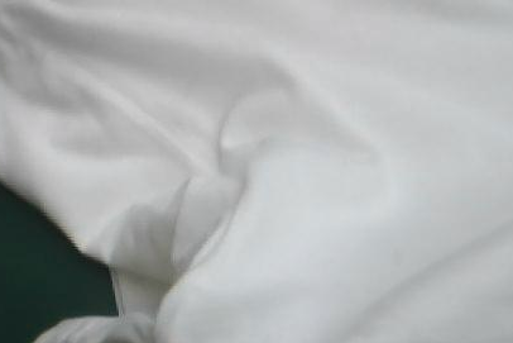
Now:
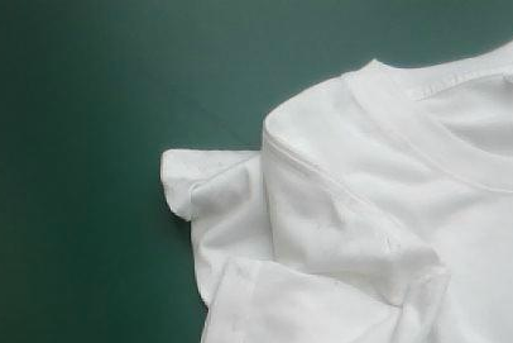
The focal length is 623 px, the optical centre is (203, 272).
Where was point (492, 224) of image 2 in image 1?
out of view
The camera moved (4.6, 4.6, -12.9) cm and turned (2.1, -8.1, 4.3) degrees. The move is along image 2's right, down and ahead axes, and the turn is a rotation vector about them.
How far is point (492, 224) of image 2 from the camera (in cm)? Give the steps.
Same point in image 1: out of view, so can't triangulate
Estimated depth: about 34.6 cm
